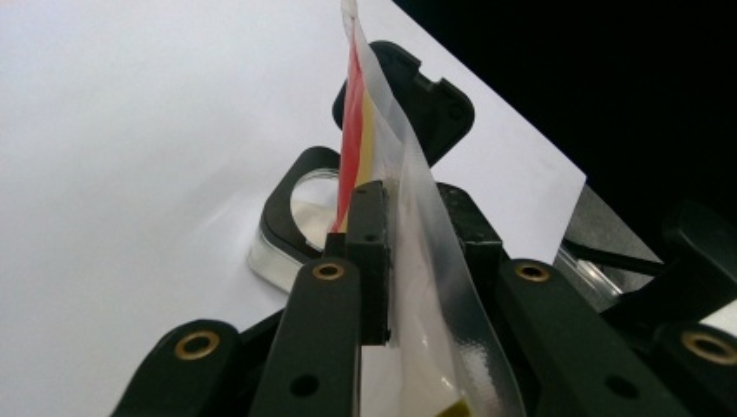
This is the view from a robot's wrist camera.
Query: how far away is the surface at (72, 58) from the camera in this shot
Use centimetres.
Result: It's 29.0 centimetres away.
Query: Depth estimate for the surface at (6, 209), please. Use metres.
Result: Roughly 0.233 metres.
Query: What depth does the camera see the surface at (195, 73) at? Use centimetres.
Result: It's 32.7 centimetres away.
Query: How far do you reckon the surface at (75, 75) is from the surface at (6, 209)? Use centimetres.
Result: Just about 11.5 centimetres.
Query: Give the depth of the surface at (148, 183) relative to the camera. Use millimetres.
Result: 274 millimetres or so.
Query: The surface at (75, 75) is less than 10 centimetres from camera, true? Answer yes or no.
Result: no
